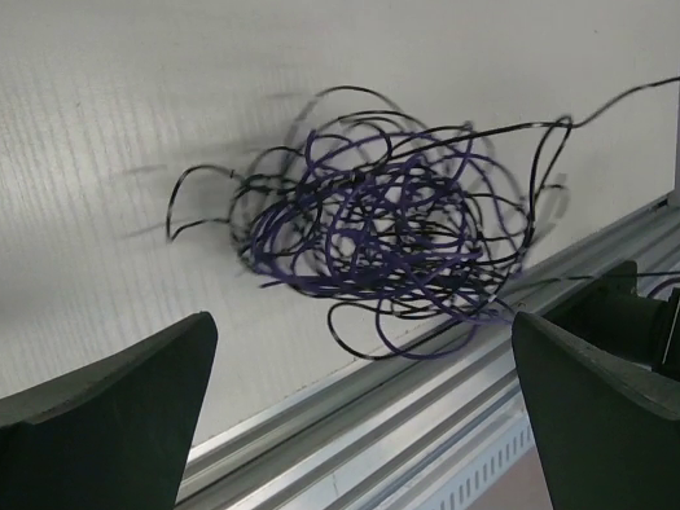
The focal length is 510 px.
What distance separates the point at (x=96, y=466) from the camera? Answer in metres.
0.087m.
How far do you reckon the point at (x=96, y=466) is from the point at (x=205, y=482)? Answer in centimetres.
roughly 18.0cm
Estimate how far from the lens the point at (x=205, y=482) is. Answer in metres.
The camera is 0.248m from the point at (x=205, y=482).
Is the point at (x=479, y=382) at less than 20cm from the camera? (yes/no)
no
